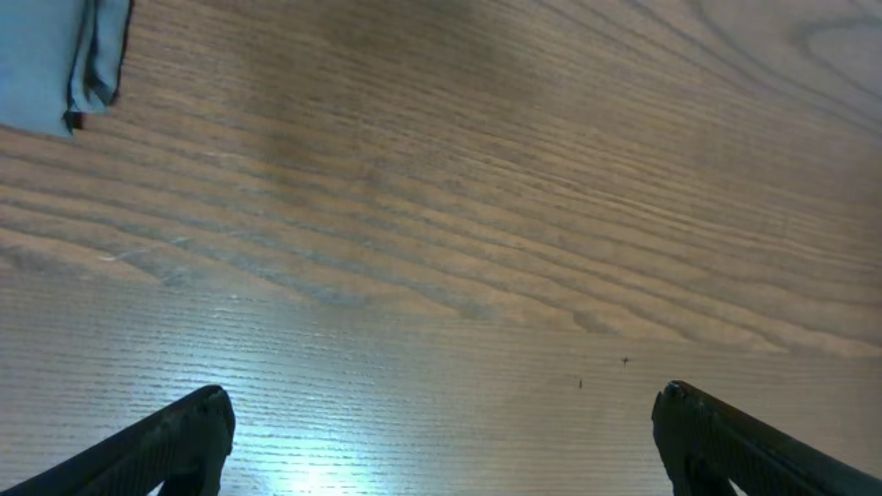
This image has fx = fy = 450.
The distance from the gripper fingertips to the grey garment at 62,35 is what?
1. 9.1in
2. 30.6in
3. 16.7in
1. 9.1in
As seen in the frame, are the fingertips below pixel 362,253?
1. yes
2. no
1. yes
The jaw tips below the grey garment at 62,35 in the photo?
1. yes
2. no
1. yes
